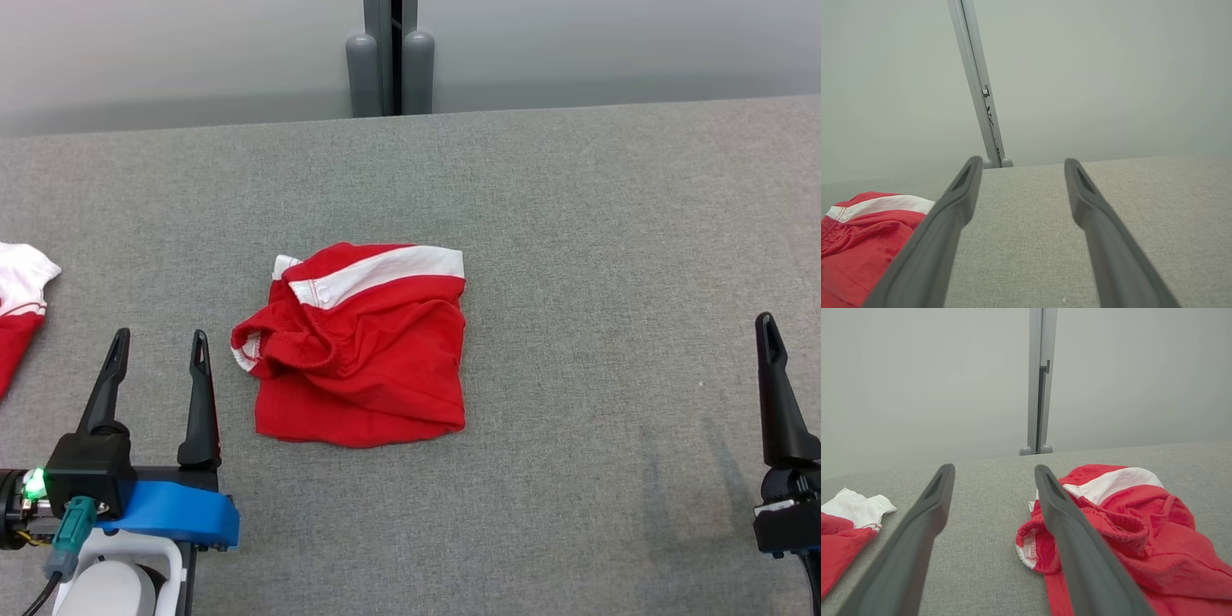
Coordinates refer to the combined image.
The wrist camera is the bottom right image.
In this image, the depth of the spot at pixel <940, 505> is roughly 0.078 m.
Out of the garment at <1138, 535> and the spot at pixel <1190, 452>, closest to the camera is the garment at <1138, 535>.
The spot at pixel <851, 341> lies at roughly 0.441 m from the camera.
